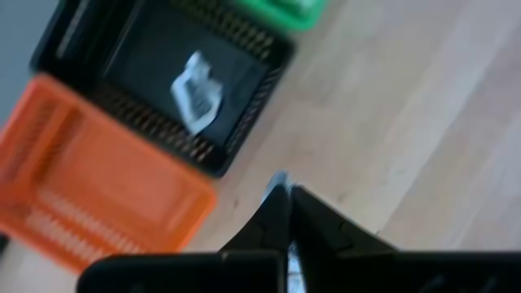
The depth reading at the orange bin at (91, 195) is 0.242m.
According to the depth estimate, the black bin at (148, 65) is 0.230m from the camera.
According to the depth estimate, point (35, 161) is 0.213m from the camera.
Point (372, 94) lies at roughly 0.234m from the camera.
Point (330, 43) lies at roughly 0.229m from the camera.
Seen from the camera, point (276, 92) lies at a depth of 0.234m.
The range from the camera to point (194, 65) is 0.217m.
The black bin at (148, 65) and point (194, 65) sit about 0.046m from each other.
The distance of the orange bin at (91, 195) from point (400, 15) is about 0.322m.
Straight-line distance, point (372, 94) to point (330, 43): 0.058m.
